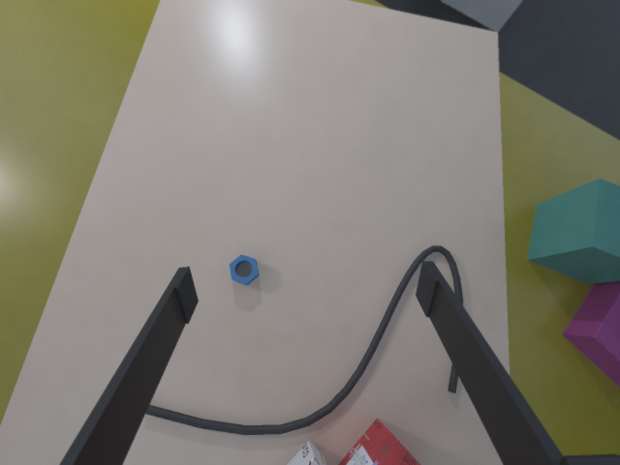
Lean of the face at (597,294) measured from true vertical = 0 deg
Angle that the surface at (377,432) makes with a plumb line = 0 deg
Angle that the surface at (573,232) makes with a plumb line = 0 deg
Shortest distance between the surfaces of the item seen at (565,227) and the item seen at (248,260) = 0.224 meters
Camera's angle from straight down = 16 deg
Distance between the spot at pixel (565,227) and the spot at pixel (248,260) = 0.241 meters
